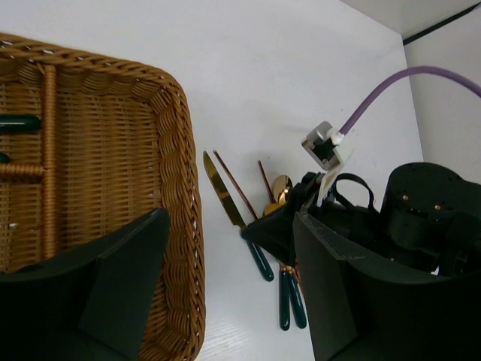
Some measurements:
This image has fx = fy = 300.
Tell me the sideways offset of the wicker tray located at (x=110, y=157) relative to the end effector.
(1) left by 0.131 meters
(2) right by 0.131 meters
1
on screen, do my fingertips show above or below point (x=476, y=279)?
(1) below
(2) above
2
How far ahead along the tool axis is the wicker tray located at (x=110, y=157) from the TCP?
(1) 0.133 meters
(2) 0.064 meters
1
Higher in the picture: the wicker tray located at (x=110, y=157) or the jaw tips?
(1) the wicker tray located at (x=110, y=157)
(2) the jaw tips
1
